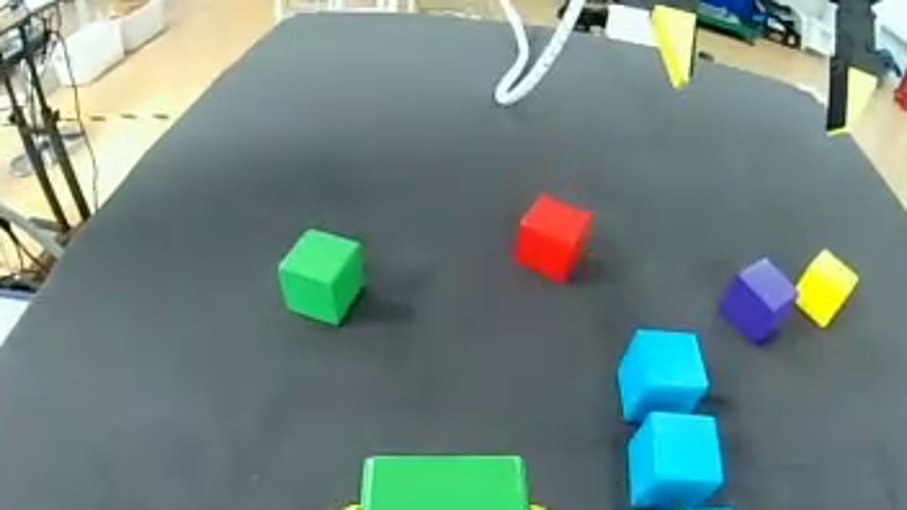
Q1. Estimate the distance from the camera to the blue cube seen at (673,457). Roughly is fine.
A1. It's about 8 in away.

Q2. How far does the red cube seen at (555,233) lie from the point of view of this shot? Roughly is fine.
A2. It's about 11 in away.

